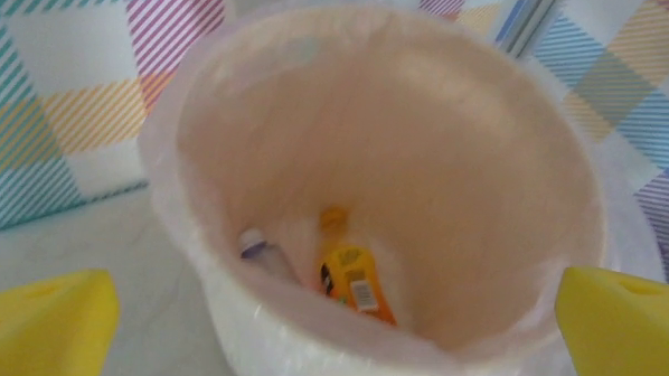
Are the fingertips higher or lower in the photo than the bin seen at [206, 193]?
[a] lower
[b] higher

[a]

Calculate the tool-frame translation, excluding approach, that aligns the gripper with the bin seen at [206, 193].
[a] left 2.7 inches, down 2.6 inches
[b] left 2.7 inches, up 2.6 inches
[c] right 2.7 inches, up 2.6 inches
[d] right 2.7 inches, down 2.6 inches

[a]

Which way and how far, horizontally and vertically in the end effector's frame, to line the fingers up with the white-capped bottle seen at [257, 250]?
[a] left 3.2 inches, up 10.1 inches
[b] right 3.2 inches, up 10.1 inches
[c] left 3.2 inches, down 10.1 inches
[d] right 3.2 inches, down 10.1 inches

[c]

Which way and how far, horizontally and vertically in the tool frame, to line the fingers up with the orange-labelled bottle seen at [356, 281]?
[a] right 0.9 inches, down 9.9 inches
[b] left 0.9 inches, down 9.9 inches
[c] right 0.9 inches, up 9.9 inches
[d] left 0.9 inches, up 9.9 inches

[a]

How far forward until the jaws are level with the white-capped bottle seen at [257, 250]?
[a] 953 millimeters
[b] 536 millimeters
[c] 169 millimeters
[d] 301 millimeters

[d]

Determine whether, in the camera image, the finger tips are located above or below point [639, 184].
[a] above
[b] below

[b]

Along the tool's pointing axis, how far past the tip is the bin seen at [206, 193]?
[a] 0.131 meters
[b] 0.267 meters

[a]

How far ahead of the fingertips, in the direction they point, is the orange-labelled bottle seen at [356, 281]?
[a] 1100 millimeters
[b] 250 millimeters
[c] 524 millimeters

[b]

